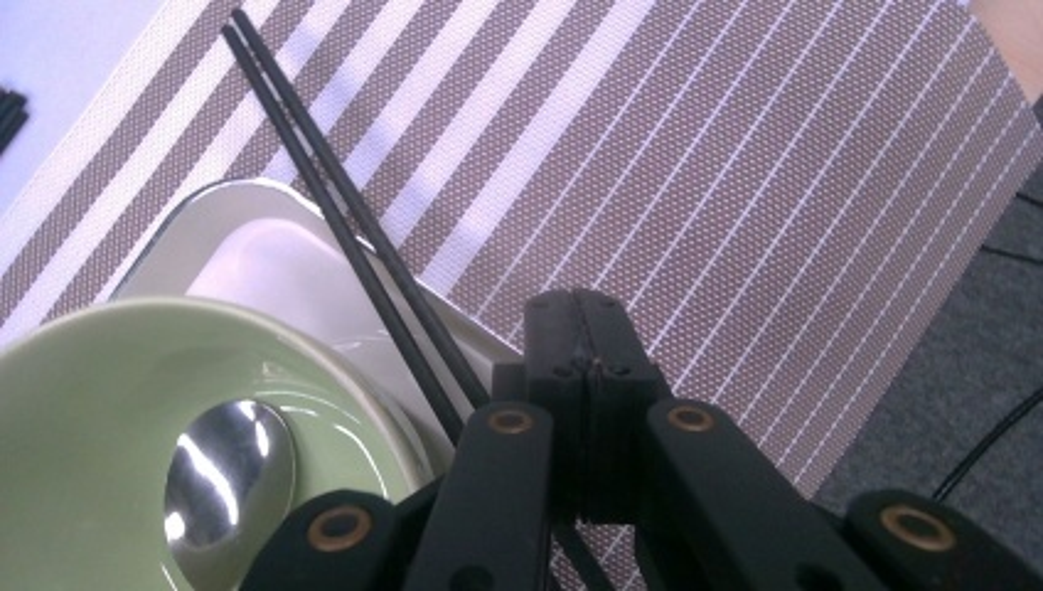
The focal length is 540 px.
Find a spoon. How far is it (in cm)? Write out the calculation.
Pixel: (232, 466)
Opposite edges: (166, 494), (291, 494)
Apparent size = 291 − 166 = 125 px
Real size ≈ 3.3 cm
Distance from the camera = focal length × real size / apparent size = 540 × 3.3 / 125 = 14.3 cm
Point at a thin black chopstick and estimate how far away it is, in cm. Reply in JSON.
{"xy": [360, 264], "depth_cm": 16.0}
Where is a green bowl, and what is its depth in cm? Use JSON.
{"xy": [129, 365], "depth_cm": 13.2}
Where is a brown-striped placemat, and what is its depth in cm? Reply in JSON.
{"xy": [749, 163], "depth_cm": 17.1}
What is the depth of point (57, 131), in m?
0.193
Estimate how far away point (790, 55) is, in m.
0.173
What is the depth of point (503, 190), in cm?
17.7
